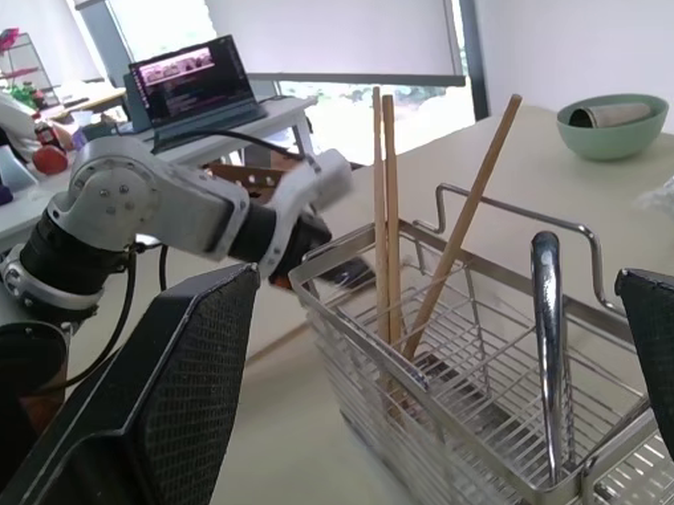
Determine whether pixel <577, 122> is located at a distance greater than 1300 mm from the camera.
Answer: no
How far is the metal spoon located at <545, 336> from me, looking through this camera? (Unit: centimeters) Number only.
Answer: 22.7
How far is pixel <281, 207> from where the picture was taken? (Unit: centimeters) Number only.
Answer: 38.9
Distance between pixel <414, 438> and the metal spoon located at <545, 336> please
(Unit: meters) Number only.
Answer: 0.081
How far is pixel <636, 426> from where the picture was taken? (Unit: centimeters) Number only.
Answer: 16.7
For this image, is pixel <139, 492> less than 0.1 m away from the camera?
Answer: yes
